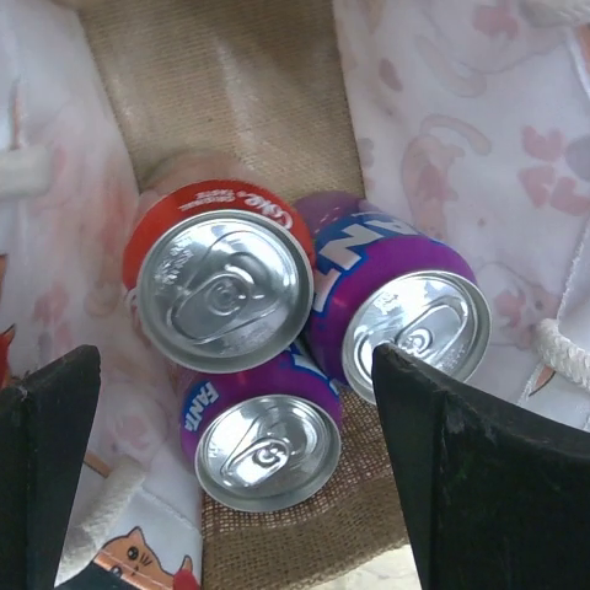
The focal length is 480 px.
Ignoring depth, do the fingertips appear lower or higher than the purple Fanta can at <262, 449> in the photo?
higher
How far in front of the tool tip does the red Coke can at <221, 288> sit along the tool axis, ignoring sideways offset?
1.2 cm
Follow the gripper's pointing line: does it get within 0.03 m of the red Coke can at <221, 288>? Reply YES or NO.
YES
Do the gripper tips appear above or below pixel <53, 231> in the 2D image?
below
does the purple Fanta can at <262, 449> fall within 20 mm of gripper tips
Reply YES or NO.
NO
